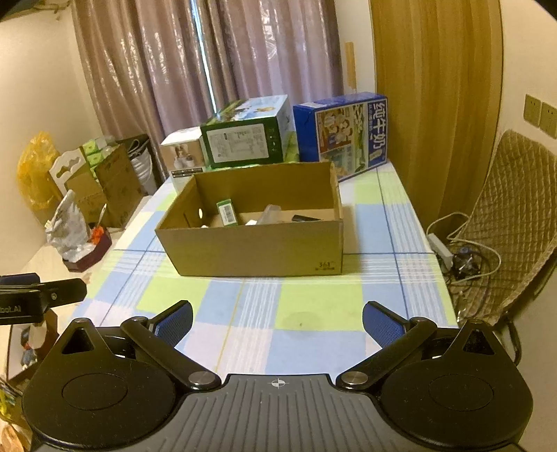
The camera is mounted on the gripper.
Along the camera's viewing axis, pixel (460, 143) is 72 cm out.
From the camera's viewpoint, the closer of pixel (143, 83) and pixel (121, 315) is pixel (121, 315).
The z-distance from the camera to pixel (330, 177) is 55 cm.
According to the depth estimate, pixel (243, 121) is 58 cm from the camera.
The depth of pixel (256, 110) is 62 cm.
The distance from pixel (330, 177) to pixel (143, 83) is 159 cm.
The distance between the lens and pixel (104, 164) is 114 cm.
